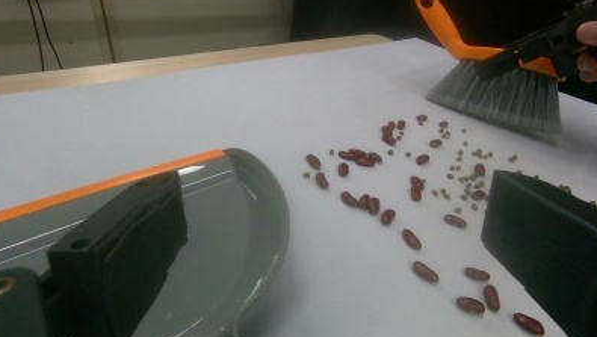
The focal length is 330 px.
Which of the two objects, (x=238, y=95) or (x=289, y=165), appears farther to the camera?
(x=238, y=95)

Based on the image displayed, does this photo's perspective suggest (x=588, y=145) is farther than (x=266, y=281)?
Yes

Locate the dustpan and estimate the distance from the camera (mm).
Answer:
(238, 209), 223 mm

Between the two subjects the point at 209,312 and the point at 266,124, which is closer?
the point at 209,312

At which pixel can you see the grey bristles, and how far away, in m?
(501, 95), 0.378 m

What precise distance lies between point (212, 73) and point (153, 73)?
84mm

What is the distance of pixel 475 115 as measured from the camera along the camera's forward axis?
0.395 m

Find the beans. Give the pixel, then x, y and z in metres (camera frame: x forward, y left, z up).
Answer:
[416,194], at (0.257, -0.093, -0.020)

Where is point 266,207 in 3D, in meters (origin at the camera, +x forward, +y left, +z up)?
(0.226, 0.022, -0.027)

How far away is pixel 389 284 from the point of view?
0.192m

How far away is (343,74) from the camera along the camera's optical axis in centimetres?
44.4

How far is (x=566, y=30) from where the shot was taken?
30.9 cm

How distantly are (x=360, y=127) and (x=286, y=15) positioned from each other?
152.6cm

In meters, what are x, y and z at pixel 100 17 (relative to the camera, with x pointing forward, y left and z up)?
(1.194, 0.734, 0.561)

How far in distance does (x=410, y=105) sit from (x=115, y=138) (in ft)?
1.043

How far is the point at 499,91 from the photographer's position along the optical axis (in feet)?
1.245

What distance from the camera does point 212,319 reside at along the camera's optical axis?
163 mm

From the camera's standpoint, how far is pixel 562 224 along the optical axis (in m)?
0.067

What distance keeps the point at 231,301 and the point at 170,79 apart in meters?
0.280

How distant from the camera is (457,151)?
0.323m
